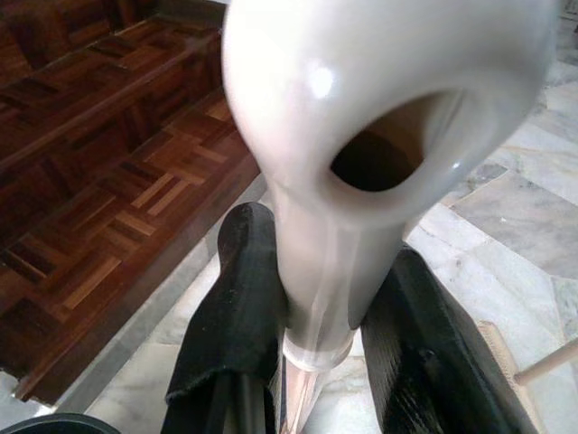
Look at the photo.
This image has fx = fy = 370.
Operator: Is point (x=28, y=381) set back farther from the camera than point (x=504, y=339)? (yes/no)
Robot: No
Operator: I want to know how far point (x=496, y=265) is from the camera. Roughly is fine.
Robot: 93 centimeters
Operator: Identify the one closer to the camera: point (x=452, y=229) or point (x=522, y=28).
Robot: Point (x=522, y=28)
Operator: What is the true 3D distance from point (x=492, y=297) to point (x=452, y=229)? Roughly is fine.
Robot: 21 centimeters
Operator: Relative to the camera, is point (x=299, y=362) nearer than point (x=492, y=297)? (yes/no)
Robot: Yes
